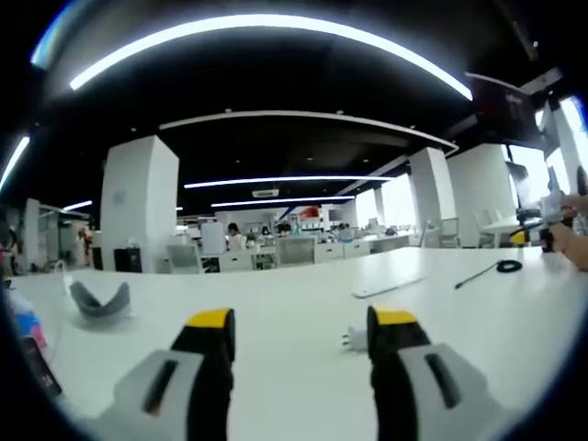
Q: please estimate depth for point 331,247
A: 8.3 ft.
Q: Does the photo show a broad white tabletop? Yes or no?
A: Yes.
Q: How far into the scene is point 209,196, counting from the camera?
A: 16.7 ft.
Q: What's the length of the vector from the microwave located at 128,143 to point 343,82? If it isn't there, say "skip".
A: skip
